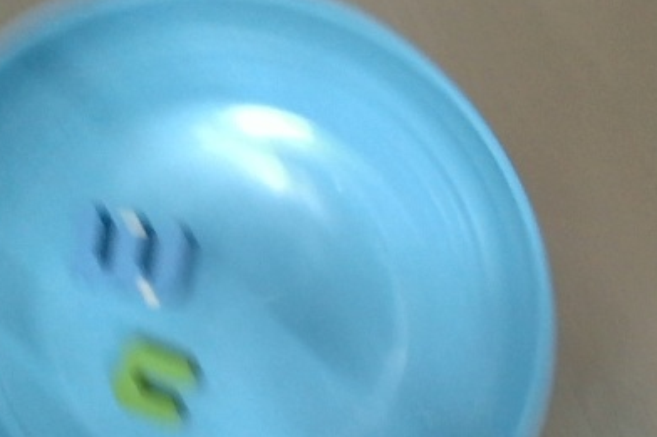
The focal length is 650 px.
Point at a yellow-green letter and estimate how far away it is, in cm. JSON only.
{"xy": [131, 382], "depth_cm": 20.9}
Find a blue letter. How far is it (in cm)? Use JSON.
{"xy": [136, 250], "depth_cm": 20.5}
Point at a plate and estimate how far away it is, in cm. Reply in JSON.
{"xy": [341, 390], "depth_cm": 21.4}
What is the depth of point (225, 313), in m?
0.21
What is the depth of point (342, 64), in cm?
18.6
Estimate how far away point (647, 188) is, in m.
0.20
